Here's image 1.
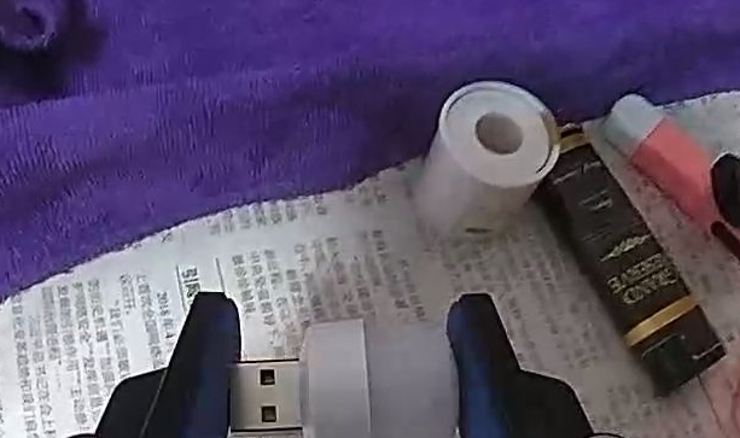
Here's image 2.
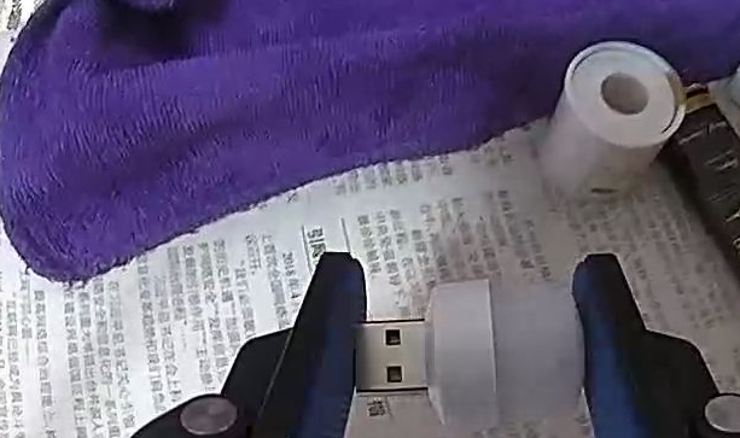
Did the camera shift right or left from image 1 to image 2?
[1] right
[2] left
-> [2] left
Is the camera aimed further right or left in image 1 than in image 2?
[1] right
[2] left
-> [1] right
